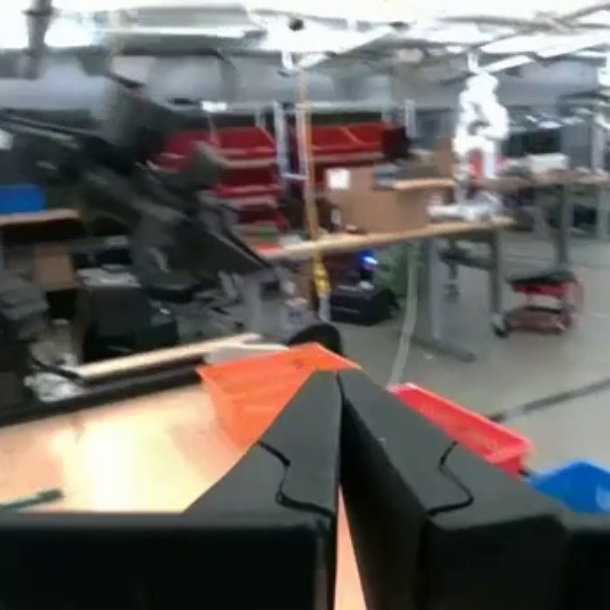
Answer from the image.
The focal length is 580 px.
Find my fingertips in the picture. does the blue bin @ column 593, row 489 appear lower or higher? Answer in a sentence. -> In the picture, the blue bin @ column 593, row 489 appears lower than the fingertips.
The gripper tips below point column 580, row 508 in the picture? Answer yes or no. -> No.
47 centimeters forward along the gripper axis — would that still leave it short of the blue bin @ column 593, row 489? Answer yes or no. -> No.
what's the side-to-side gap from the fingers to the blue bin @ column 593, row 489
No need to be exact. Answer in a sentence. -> The left-right offset of the blue bin @ column 593, row 489 with respect to the end effector is 20 centimeters to the right.
